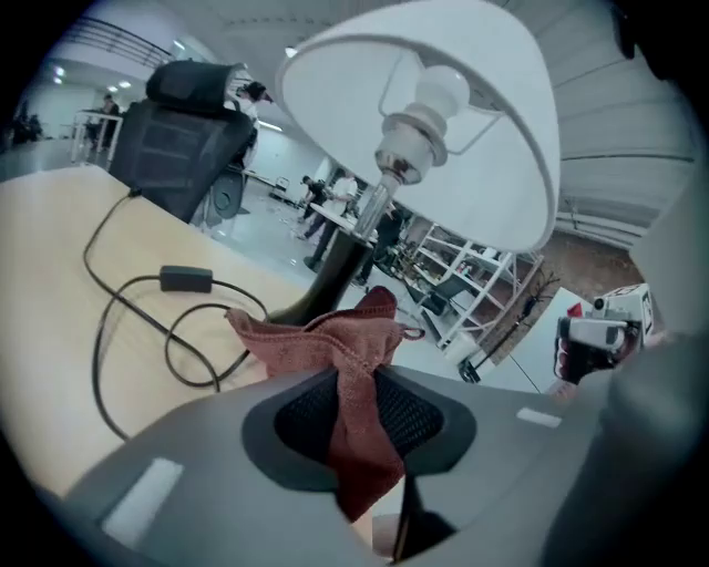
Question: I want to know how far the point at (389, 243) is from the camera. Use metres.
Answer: 2.18 m

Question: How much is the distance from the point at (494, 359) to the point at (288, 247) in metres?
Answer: 3.35 m

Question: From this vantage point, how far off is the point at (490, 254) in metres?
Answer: 2.08 m

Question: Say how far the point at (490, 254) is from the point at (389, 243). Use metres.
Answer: 1.57 m

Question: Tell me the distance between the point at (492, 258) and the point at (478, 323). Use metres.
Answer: 0.99 m

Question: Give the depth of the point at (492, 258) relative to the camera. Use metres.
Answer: 2.05 m

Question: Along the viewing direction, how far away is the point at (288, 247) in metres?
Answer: 2.38 m

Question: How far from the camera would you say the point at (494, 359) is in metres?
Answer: 1.75 m

